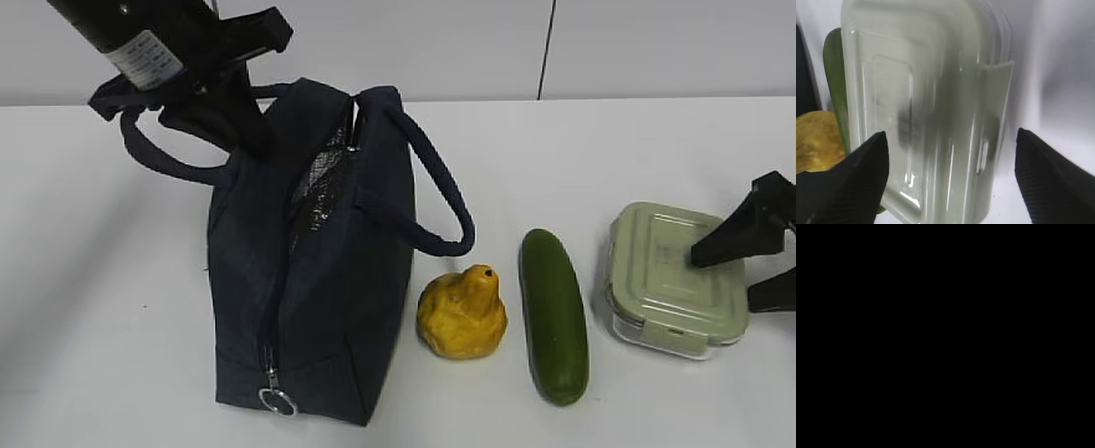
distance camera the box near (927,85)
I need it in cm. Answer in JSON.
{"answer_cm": 10.6}
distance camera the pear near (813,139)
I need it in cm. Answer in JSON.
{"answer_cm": 24.5}
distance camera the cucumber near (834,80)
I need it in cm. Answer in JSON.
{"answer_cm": 20.8}
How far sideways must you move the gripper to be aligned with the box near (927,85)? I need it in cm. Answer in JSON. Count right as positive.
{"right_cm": -1.0}
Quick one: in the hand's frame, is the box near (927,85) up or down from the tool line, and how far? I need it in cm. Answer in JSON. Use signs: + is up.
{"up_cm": 3.3}
